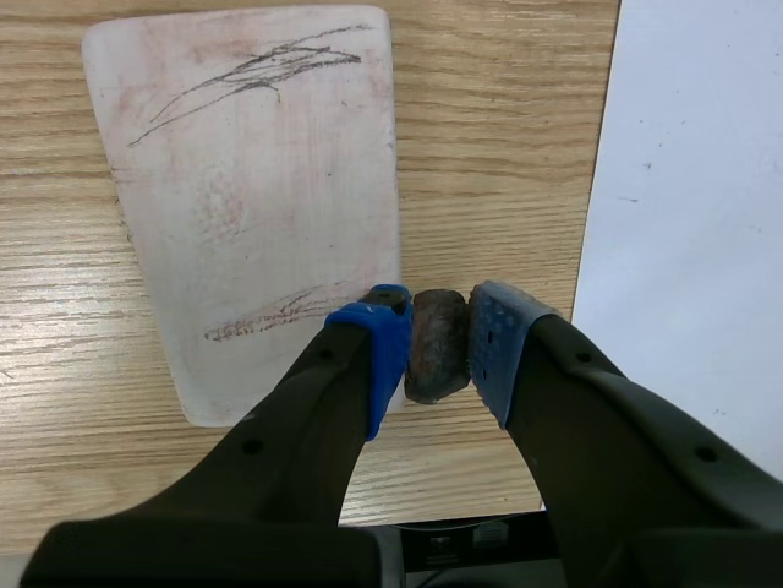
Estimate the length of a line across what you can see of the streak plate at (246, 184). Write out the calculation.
True size ≈ 5.7 cm
Edge pixels: (127, 226), (398, 205)
Size in pixels = √((398 - 127)² + (226 - 205)²) = 272 px
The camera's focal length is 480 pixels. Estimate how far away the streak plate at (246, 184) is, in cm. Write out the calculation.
Depth = focal length × true size / size in pixels = 480 × 5.7 / 272 = 10.1 cm
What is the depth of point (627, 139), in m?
0.113
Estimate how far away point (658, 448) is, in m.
0.077
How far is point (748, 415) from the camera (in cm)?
15.6
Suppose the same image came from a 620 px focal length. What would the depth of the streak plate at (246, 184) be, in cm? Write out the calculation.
Depth = focal length × true size / size in pixels = 620 × 5.7 / 272 = 13.0 cm
